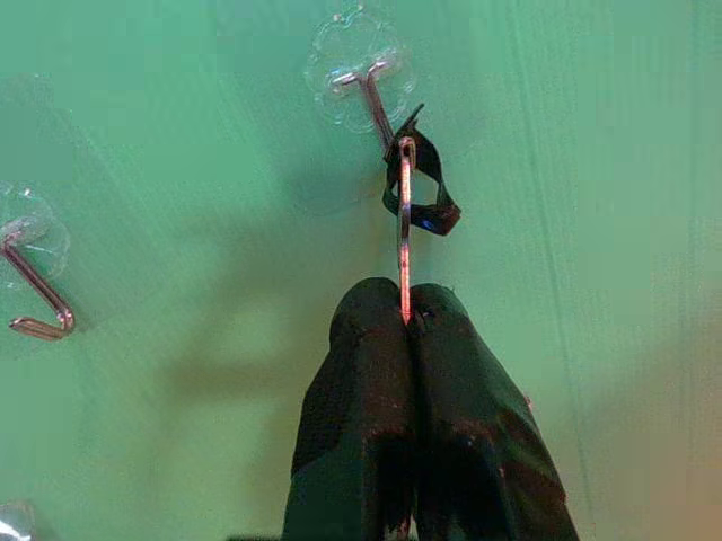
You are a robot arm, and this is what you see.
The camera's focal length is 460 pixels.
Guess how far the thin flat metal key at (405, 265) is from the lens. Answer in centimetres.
10.4 cm
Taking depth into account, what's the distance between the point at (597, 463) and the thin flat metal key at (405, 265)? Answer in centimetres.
13.7 cm
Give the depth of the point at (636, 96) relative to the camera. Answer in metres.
0.119 m
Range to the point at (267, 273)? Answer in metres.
0.121 m
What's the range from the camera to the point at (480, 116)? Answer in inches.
4.4 in
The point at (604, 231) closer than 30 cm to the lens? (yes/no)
Yes
